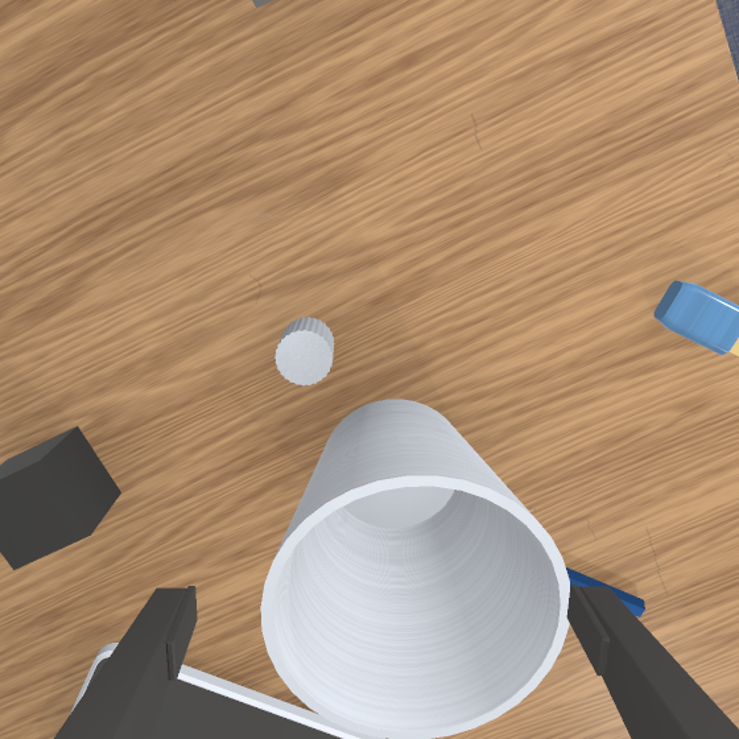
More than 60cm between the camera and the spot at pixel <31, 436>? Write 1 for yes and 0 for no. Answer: 0
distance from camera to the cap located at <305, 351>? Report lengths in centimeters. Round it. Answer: 22cm
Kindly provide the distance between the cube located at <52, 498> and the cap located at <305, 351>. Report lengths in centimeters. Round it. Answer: 10cm
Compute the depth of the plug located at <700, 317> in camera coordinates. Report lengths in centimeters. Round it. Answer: 24cm
